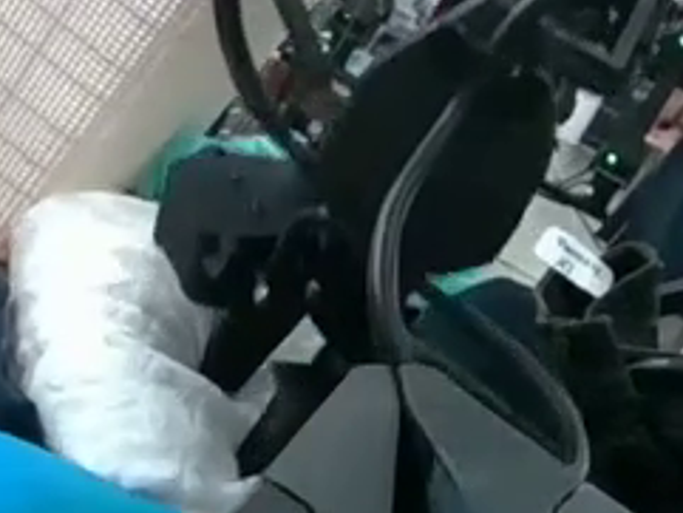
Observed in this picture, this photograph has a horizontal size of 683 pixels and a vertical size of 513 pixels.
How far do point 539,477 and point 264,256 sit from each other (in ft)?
0.806

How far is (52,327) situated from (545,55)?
212 mm

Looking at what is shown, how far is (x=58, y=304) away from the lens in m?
0.368

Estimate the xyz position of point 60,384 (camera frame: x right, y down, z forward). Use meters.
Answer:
(-0.104, 0.047, 0.338)

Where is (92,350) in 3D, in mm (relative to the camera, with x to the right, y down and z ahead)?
(-96, 36, 352)

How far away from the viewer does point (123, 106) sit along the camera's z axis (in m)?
0.442

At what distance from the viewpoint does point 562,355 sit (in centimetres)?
43.8

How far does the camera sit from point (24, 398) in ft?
1.098

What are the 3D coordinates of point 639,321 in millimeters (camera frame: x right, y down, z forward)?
(169, 37, 528)

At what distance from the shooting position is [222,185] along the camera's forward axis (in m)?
0.328

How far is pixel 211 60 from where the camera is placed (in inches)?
21.18

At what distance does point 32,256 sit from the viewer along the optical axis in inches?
15.48

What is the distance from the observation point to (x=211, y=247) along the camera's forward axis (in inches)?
12.55

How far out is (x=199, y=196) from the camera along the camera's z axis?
1.077ft
